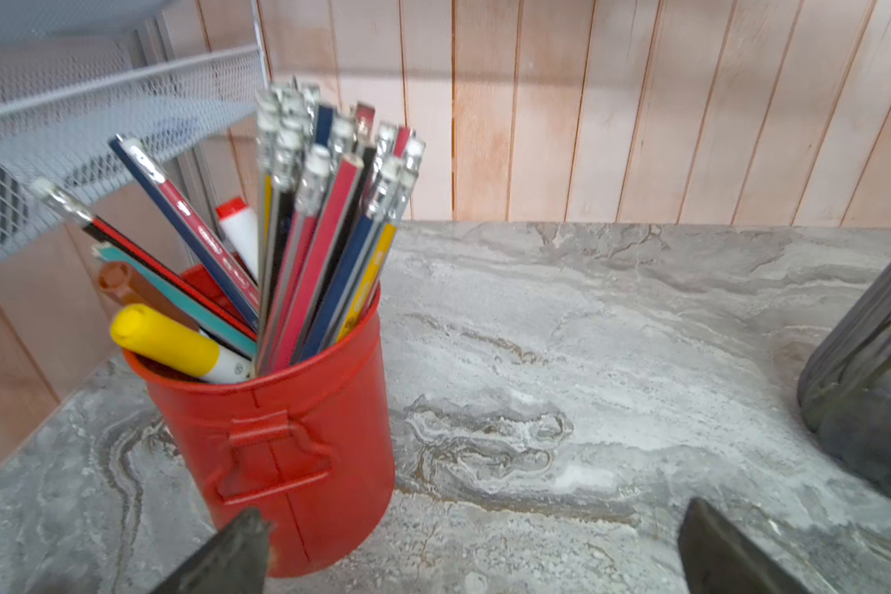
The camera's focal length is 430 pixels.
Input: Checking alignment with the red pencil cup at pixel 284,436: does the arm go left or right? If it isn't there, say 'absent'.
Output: Left.
